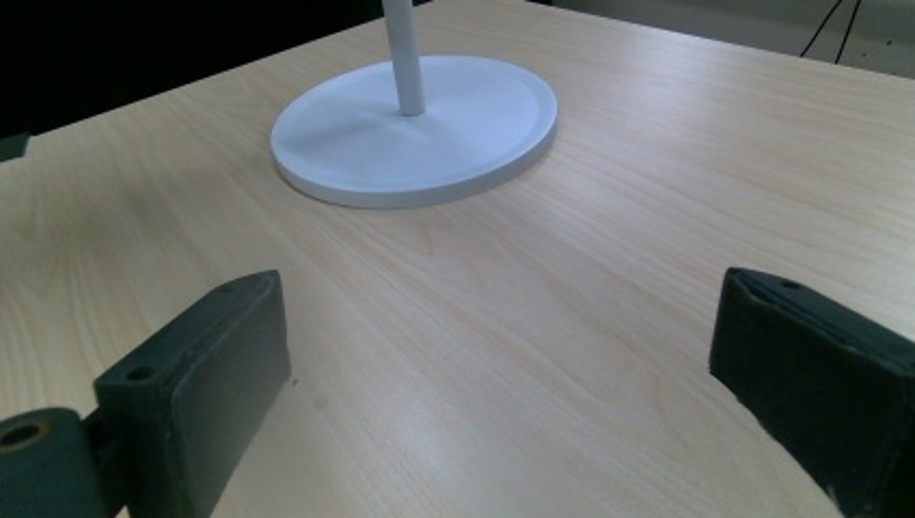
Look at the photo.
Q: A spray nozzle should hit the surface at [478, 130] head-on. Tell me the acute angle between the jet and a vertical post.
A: 0°
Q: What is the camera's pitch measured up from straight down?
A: 47°
